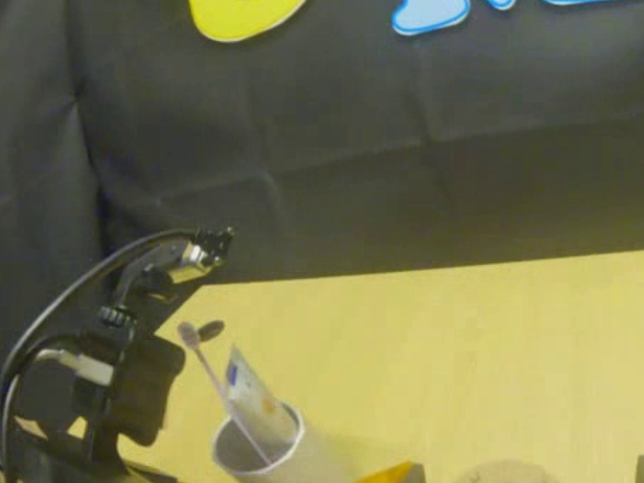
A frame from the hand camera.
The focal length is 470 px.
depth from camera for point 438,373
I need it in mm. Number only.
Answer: 409
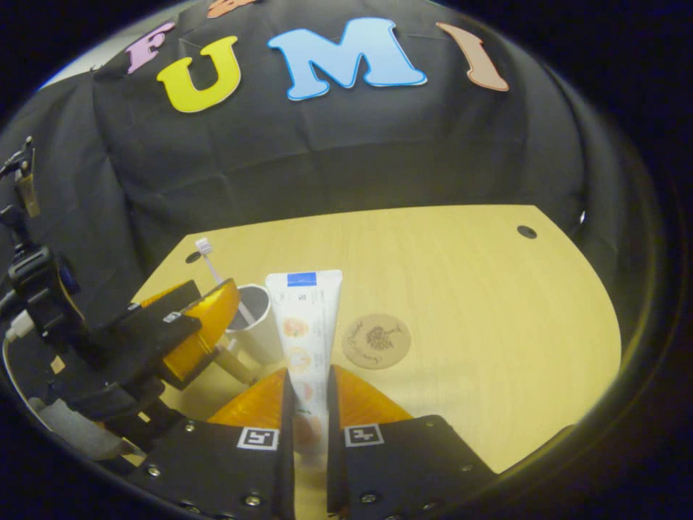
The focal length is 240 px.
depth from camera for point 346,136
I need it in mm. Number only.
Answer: 515
